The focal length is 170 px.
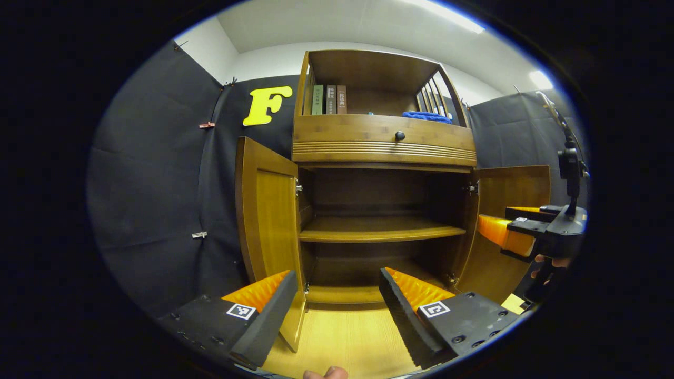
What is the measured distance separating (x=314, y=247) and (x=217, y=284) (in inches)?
30.53

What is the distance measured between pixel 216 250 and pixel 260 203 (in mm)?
939

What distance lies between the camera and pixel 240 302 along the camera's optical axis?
72 mm

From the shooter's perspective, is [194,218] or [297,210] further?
[194,218]

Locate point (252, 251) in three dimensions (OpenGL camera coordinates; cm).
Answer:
(-9.5, -7.5, -16.2)

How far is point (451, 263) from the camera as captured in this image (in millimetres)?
466

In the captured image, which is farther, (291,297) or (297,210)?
(297,210)

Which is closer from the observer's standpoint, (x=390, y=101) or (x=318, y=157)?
(x=318, y=157)

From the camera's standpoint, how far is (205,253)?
2.345 ft

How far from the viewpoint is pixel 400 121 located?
0.41 m

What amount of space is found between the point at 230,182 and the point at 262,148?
0.80m

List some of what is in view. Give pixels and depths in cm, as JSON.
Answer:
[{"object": "shoe cabinet", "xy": [382, 142], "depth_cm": 41.3}]

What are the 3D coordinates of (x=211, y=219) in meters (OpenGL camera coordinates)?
(-0.733, -0.178, -0.782)

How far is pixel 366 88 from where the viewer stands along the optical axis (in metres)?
0.79

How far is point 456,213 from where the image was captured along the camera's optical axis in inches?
18.90

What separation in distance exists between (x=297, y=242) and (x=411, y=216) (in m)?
0.52

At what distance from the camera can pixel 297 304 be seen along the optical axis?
1.245 feet

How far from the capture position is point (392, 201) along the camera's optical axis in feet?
2.55
